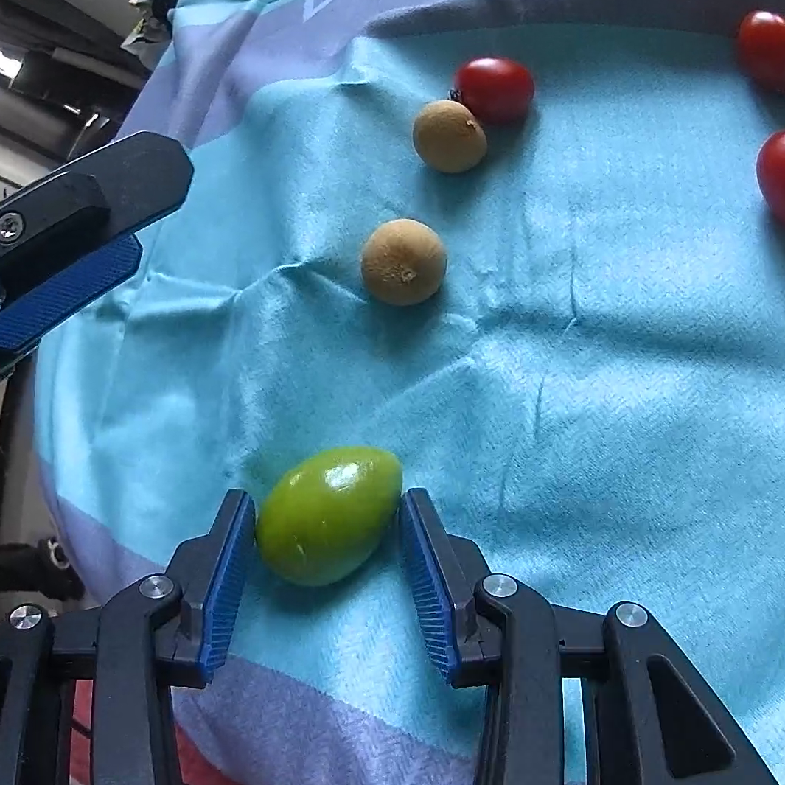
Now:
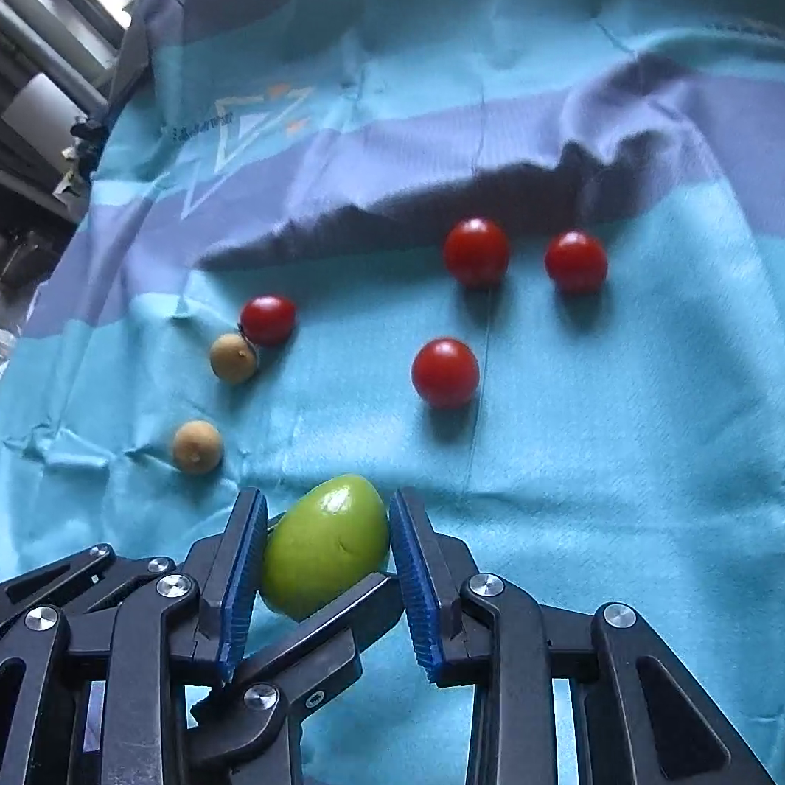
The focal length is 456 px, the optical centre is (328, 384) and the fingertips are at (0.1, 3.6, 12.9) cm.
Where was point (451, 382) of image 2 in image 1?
out of view
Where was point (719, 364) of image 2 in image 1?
out of view
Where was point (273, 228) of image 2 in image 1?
out of view
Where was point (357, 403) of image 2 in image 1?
[668, 207]
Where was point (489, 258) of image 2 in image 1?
out of view
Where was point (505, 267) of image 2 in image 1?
out of view
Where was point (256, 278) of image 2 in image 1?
[463, 42]
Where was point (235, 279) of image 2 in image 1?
[428, 44]
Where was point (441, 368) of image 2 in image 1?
out of view
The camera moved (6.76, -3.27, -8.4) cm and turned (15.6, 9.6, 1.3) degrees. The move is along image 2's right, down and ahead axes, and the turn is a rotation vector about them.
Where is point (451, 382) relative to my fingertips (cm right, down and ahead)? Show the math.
In image 1: out of view, so can't triangulate
Depth by eye ≈ 16.9 cm
Right of the camera = (x - centre x) * depth / focal length = (451 - 328) * 16.9 / 456 = 4.6 cm
Down from the camera = (y - centre y) * depth / focal length = (382 - 384) * 16.9 / 456 = -0.1 cm
From the fingertips = (right, down, depth) - fingertips = (4.6, -0.1, 16.9) - (0.1, 3.6, 12.9) = (4.5, -3.7, 4.0) cm
Between the fingers? no
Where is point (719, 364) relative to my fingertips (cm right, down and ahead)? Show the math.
In image 1: out of view, so can't triangulate
Depth by eye ≈ 11.3 cm
Right of the camera ≈ 13.4 cm
Down from the camera ≈ -0.7 cm
From the fingertips = (right, down, depth) - fingertips = (13.4, -0.7, 11.3) - (0.1, 3.6, 12.9) = (13.3, -4.3, -1.6) cm
Between the fingers? no
